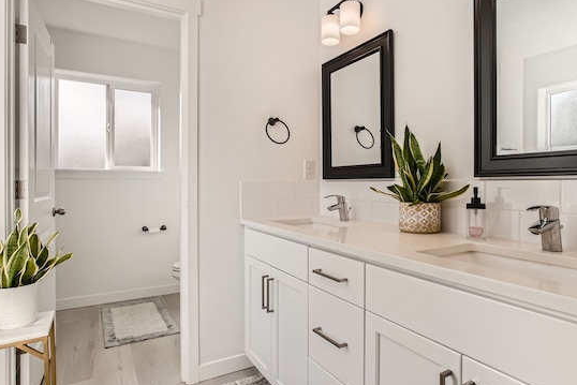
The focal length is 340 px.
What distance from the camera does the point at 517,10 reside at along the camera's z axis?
3.92 feet

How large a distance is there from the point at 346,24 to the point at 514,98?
1.02m

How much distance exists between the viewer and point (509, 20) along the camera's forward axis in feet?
4.00

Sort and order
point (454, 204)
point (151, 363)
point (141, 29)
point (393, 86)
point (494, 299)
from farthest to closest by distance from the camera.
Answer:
point (141, 29) → point (151, 363) → point (393, 86) → point (454, 204) → point (494, 299)

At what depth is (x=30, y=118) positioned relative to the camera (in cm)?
164

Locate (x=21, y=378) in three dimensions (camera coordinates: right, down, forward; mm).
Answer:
(-1230, 857, 1626)

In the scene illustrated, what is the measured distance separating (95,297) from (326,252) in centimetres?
267

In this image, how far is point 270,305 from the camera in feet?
5.56

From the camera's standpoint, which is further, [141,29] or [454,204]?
[141,29]

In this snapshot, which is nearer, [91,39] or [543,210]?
[543,210]

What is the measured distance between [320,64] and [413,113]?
88 centimetres

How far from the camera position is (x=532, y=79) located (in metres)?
1.16

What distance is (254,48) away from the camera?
6.71ft

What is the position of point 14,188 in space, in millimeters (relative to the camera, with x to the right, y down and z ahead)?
(-1214, -20, 1552)

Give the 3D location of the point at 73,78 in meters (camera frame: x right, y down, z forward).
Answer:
(-1.86, -0.99, 3.01)

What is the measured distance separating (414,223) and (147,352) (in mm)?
1852

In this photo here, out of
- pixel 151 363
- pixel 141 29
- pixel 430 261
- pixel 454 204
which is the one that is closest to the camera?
pixel 430 261

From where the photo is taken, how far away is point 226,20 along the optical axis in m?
1.96

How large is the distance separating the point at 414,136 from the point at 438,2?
23.3 inches

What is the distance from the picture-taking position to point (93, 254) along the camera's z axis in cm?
308

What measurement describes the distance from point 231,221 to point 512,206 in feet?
4.53

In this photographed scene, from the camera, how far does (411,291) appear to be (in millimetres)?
926

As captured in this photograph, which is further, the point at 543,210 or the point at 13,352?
the point at 13,352
